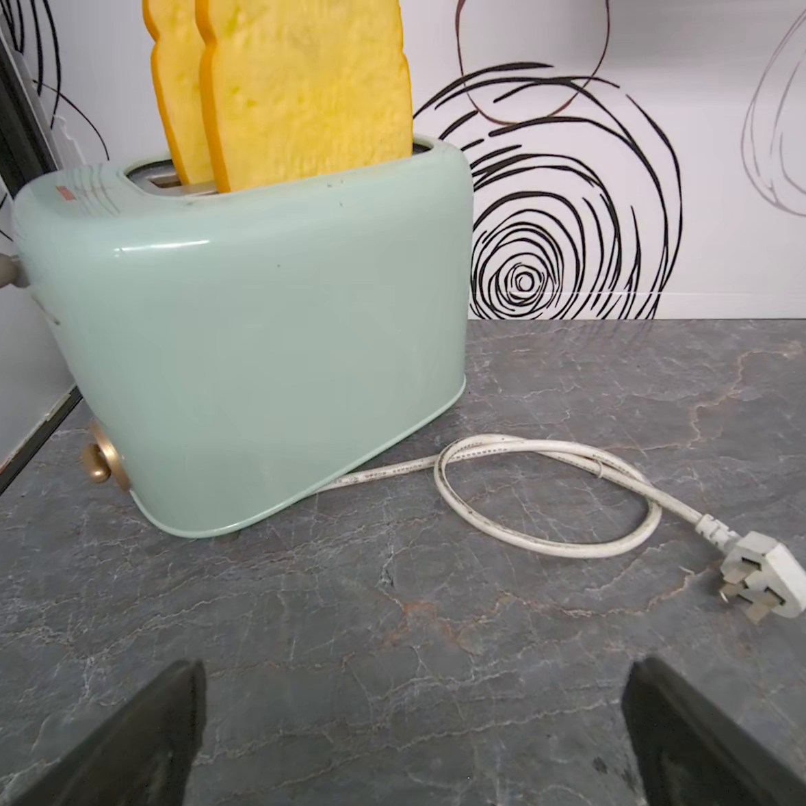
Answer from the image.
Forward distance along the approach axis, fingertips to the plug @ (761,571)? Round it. roughly 10 centimetres
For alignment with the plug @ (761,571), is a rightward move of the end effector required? yep
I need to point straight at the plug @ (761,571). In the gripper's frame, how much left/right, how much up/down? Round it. right: 17 centimetres, down: 8 centimetres
